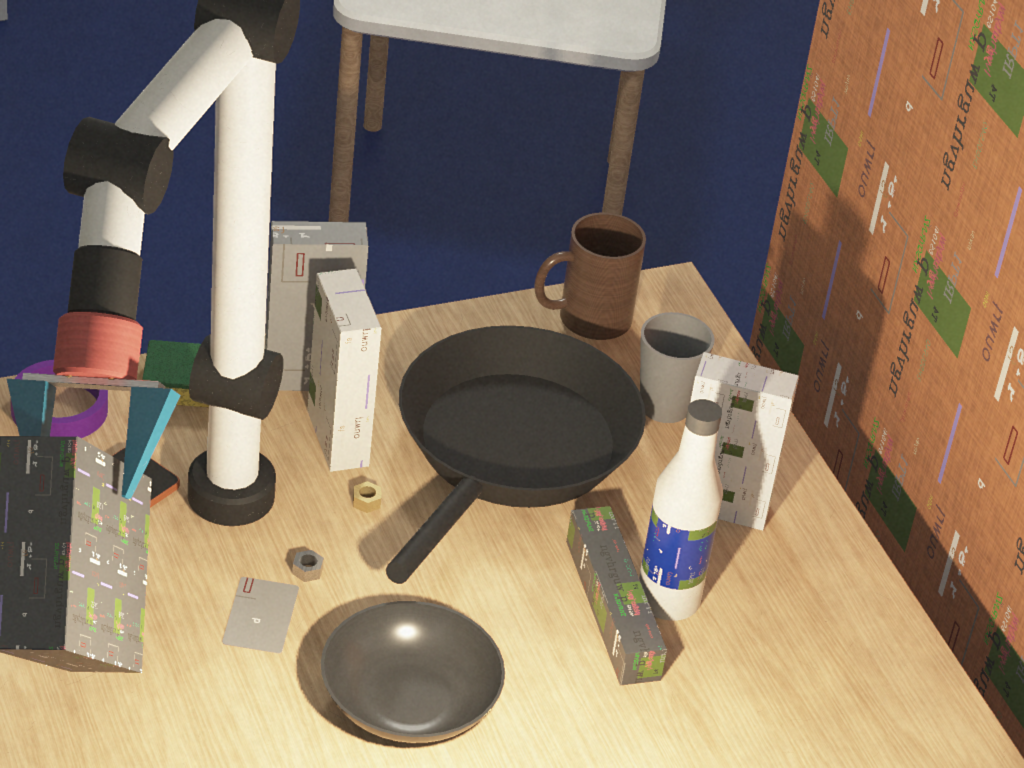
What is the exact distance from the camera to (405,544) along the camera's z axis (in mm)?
2435

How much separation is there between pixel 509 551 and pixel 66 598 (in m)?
0.65

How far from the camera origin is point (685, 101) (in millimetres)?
4329

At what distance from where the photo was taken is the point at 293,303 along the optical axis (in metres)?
2.60

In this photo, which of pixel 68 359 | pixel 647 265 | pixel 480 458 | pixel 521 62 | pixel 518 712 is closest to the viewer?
pixel 68 359

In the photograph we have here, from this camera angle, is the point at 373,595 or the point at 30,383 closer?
the point at 30,383

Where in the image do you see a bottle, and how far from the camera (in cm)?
(684, 519), 240.2 cm

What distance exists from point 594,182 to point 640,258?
1.42 metres

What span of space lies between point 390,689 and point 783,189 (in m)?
0.80

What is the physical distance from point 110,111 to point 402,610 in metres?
1.92

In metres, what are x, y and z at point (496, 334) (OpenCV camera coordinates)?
(-0.015, -0.049, 2.707)

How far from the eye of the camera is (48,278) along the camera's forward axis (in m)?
3.84

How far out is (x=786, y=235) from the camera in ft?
9.50

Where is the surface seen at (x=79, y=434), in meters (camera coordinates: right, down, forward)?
(-0.412, 0.048, 2.585)

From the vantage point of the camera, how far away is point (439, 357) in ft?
8.79

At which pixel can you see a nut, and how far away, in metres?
[367, 492], 2.565 metres

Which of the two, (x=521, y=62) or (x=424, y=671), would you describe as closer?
(x=424, y=671)

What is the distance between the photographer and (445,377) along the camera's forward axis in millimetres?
2687

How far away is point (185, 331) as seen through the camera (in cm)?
378.1
